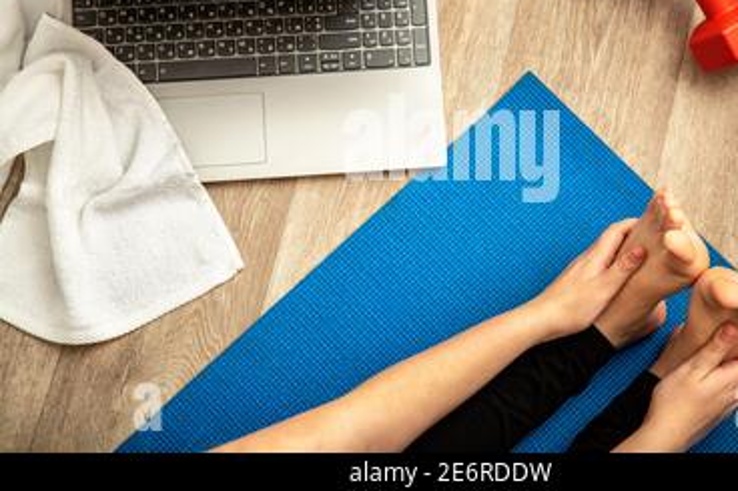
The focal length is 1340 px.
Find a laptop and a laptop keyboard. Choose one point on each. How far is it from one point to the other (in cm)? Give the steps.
Laptop: at (275, 47), depth ≈ 121.7 cm
Laptop keyboard: at (261, 23), depth ≈ 121.5 cm
Offset in the image plane ≈ 2.5 cm
Depth offset = 121.7 - 121.5 = 0.2 cm
Distance = sqrt(offset in the image plane^2 + depth offset^2) = sqrt(2.5^2 + 0.2^2) = 2.5 cm
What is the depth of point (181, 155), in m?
1.214
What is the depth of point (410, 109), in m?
1.232
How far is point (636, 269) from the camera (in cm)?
120.7
